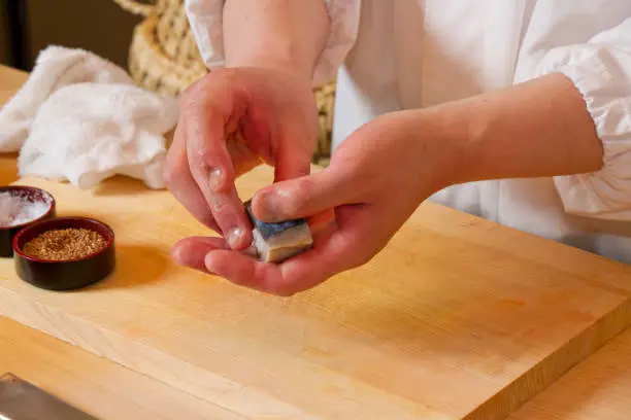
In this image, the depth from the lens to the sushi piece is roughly 92.0 cm.
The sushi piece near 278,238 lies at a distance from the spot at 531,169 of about 17.8 cm.
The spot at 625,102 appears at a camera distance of 93.5 cm.
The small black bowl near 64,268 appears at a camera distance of 98.1 cm.
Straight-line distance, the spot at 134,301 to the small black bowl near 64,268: 5.3 cm.
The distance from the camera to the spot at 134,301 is 98.3 cm.
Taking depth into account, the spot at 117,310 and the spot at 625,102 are 36.9 cm apart.
